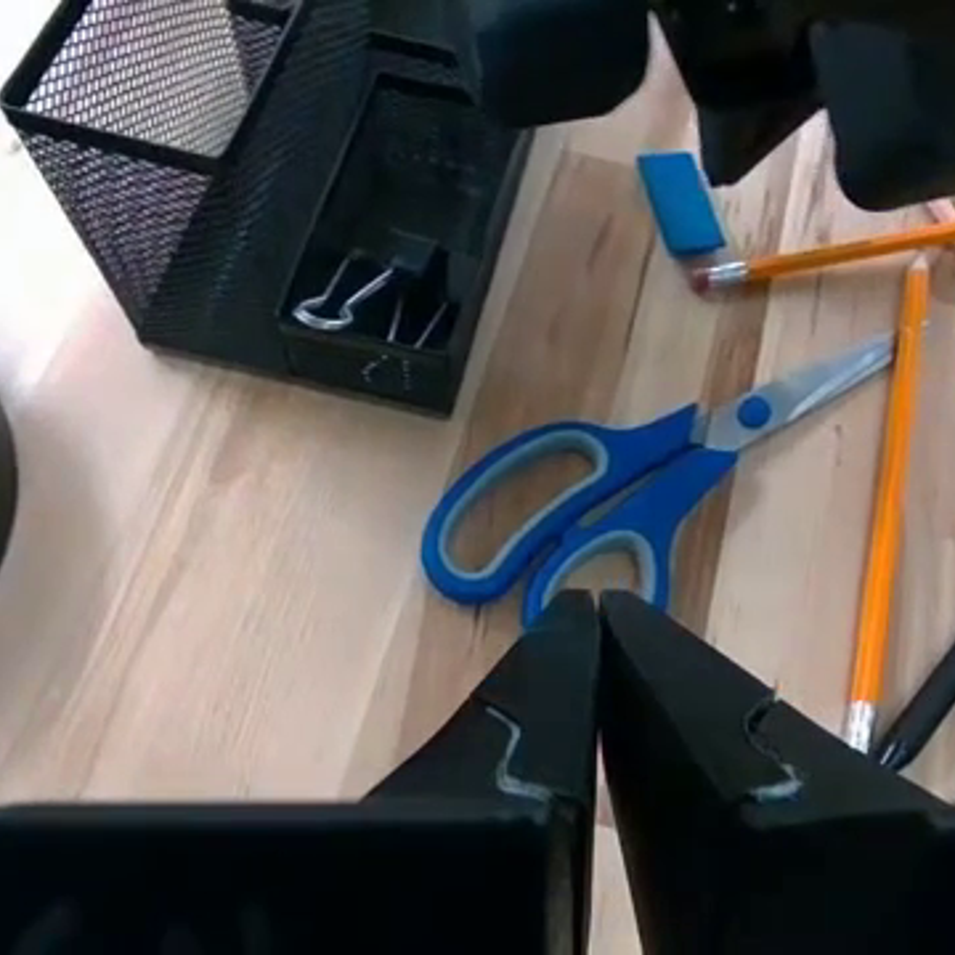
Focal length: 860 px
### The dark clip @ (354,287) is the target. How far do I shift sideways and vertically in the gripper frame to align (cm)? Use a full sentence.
To center the dark clip @ (354,287) on the tool axis, the gripper moves 6.7cm to the left and 2.2cm up.

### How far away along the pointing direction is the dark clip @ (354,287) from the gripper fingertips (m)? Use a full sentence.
Along the tool axis, the dark clip @ (354,287) sits beyond the tool tip by 0.177m.

